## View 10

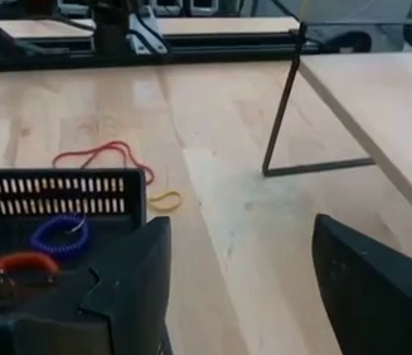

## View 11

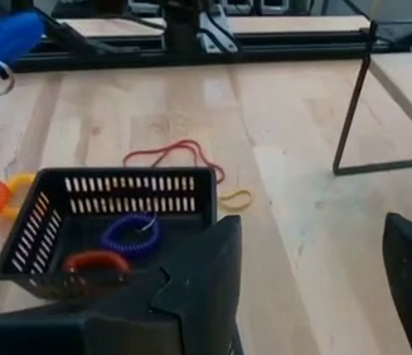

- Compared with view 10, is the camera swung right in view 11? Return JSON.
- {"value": "no"}
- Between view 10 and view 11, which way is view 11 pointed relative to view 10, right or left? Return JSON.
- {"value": "left"}
